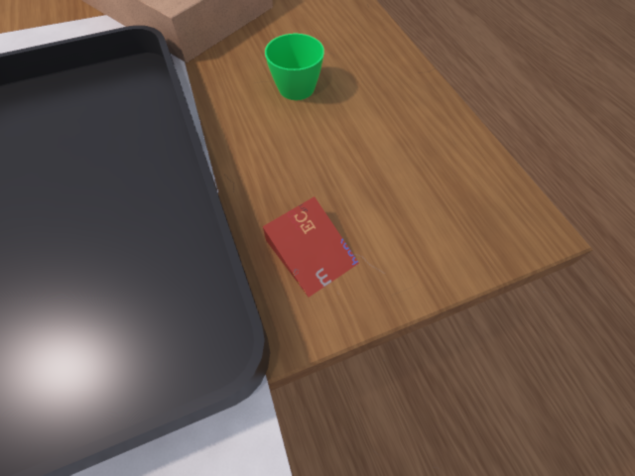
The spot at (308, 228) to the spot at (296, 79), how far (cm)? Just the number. 15
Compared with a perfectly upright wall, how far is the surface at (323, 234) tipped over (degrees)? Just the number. 70
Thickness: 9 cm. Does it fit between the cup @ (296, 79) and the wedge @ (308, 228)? yes
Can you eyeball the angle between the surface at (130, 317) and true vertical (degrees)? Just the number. 90
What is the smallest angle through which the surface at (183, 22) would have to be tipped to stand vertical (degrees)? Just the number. 0
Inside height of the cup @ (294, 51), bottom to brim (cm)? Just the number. 4
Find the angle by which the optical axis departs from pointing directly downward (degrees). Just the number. 30
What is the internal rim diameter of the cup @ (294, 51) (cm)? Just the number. 5
